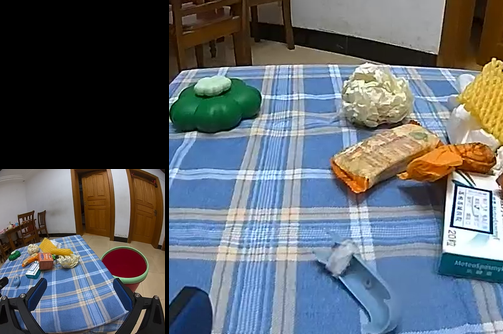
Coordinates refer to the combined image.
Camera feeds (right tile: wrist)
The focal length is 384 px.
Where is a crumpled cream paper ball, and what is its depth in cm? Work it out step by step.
Position in the image: (378, 93)
Edges: (341, 96), (412, 96)
Apparent size = 412 - 341 = 71 px
Actual size ≈ 6.8 cm
Distance from the camera = focal length × actual size / apparent size = 384 × 6.8 / 71 = 36.8 cm
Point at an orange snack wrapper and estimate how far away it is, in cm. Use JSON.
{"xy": [384, 158], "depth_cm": 29.1}
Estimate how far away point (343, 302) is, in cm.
20.4
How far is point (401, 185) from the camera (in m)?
0.295
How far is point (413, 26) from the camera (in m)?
2.013
